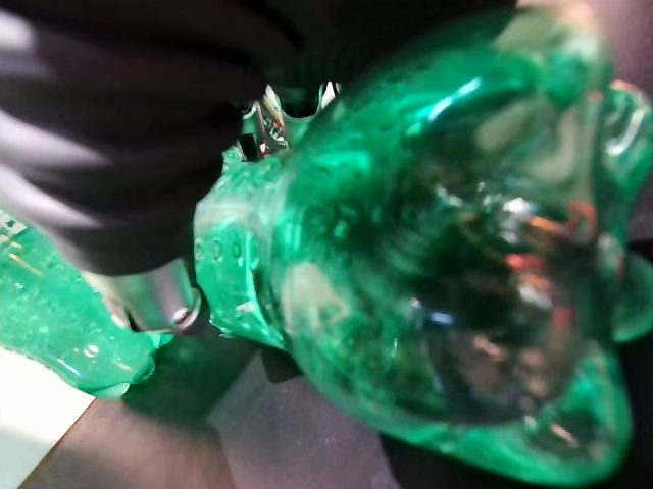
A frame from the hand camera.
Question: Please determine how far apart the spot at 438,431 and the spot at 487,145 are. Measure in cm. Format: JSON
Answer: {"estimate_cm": 8.4}

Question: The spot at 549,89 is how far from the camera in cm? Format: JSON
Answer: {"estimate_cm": 9.5}

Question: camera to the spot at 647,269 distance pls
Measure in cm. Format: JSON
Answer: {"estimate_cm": 9.6}

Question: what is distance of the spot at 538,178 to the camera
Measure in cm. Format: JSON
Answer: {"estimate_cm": 9.6}

